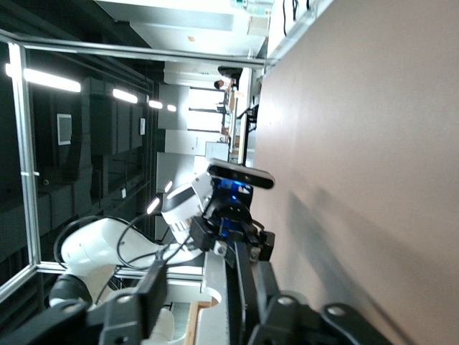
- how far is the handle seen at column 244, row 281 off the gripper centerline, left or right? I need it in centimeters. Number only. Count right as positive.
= +2.0
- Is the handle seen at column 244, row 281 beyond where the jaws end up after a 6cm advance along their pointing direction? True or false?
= False.
